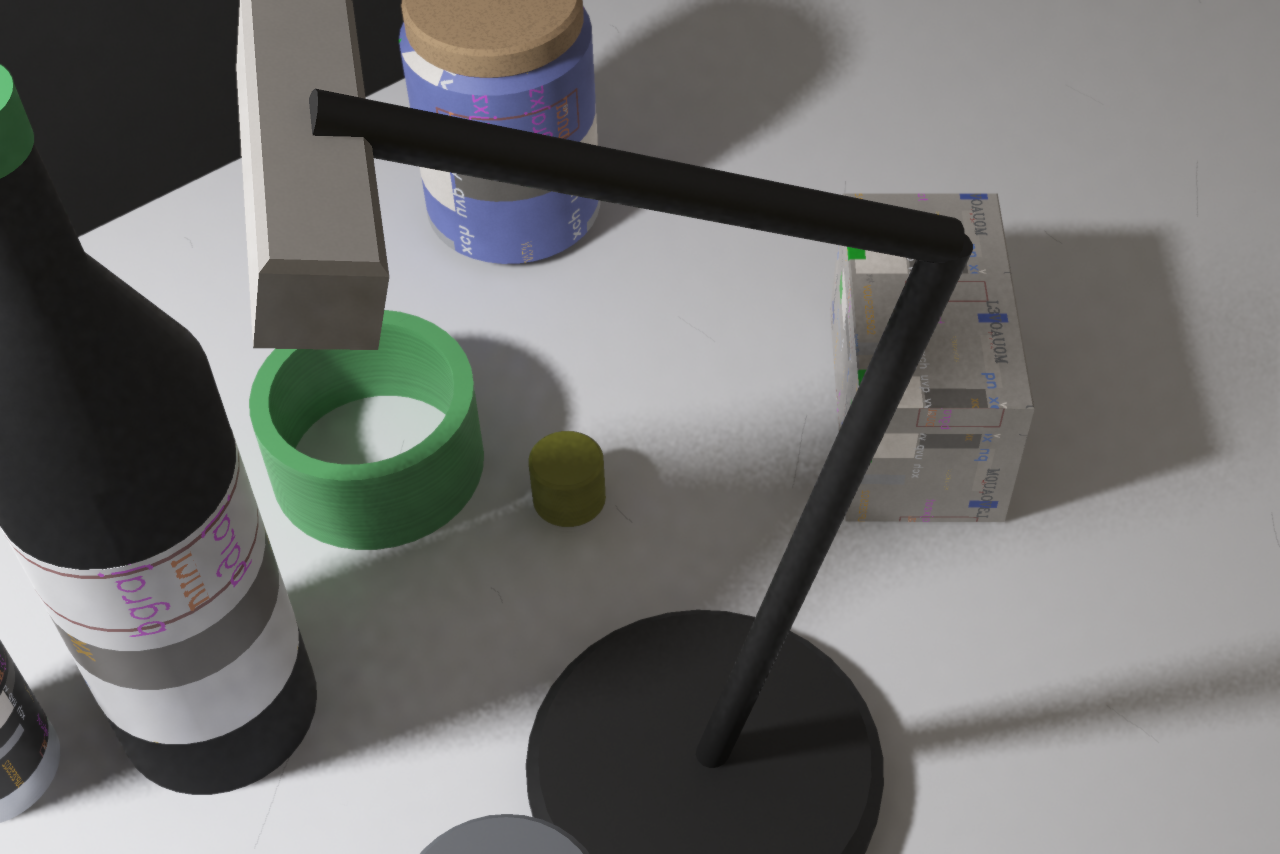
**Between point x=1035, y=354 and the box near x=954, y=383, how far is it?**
4.9 inches.

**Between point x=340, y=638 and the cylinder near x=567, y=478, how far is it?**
4.4 inches.

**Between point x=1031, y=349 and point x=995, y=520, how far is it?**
4.0 inches.

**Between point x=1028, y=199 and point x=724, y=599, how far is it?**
11.0 inches.

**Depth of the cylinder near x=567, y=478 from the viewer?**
26.2 inches.

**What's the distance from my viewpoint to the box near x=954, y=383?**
24.9 inches.

